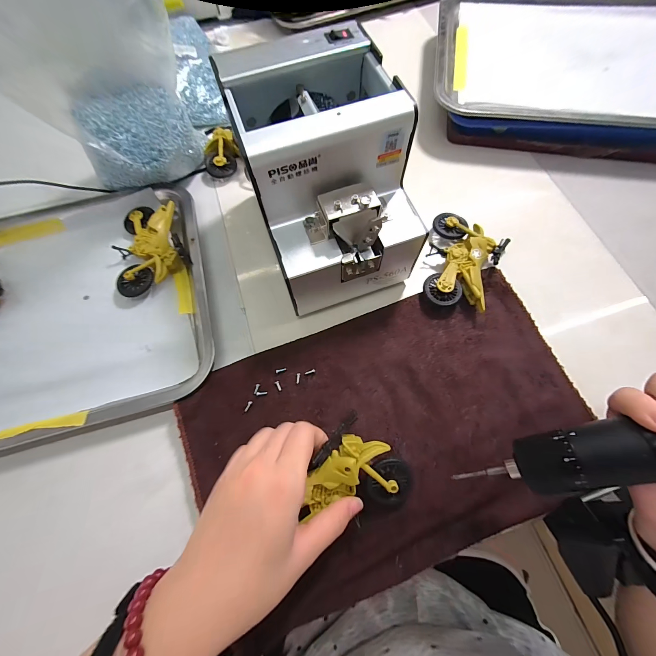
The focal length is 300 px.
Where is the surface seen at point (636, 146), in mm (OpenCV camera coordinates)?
(373, -220, 360)

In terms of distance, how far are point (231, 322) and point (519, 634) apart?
444mm

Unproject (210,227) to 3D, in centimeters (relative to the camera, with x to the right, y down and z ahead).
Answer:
(-13.9, -11.9, 35.3)

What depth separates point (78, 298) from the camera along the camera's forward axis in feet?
1.06

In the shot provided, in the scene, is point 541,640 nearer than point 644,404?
No

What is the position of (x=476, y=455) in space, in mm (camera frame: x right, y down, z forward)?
(126, 108, 252)

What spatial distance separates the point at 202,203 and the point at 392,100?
0.25 metres

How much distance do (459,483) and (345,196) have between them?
24.9 cm

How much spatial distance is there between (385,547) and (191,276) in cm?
30.5

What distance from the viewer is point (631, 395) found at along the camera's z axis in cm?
17.0

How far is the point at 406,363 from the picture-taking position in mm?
285

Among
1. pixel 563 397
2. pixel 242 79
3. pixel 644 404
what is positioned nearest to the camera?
pixel 644 404

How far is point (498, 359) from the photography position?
0.28 meters

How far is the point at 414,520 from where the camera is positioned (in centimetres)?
23.5

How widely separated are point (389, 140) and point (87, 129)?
294 millimetres

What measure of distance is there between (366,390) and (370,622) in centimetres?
25.1

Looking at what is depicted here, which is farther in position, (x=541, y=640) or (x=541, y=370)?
(x=541, y=640)

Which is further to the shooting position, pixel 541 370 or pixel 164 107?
pixel 164 107

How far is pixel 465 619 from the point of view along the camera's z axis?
0.31 m

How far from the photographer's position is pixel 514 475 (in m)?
0.19

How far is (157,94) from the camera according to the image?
0.32 metres

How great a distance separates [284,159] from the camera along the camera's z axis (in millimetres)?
205

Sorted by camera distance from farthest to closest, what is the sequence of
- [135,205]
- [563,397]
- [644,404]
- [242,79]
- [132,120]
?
1. [135,205]
2. [132,120]
3. [563,397]
4. [242,79]
5. [644,404]
